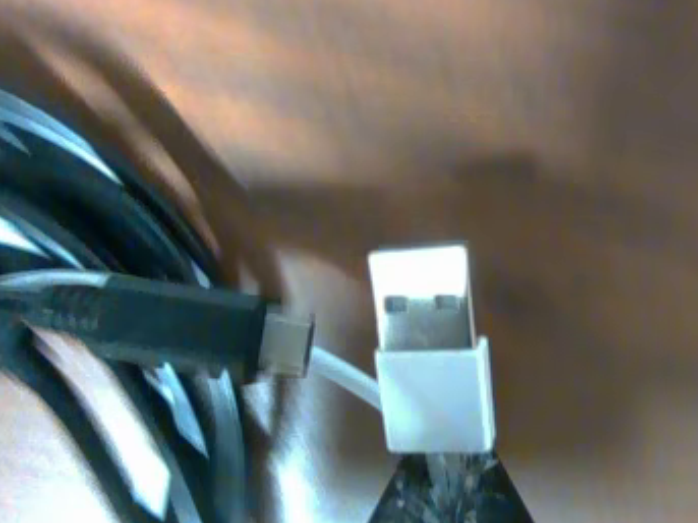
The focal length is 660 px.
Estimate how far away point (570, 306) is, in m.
0.109
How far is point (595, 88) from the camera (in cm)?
10.7
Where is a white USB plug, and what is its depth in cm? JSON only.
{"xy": [432, 359], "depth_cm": 8.4}
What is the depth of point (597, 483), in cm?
11.1
